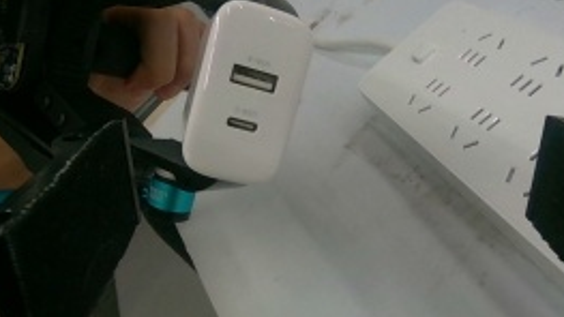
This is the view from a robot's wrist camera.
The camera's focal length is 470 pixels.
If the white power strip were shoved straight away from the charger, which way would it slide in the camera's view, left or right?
Right
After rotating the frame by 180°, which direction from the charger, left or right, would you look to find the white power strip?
Left
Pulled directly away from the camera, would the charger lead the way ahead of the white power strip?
No
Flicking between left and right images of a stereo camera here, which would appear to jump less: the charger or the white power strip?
The white power strip
